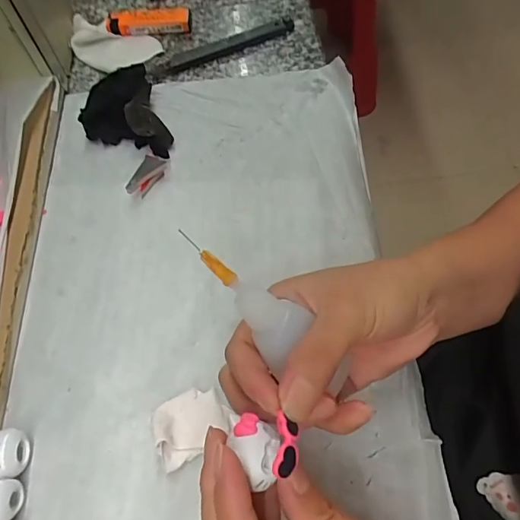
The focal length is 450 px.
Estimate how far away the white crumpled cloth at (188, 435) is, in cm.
24.7
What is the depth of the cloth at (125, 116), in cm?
36.3
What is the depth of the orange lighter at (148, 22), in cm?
42.2
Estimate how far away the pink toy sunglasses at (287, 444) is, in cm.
16.0
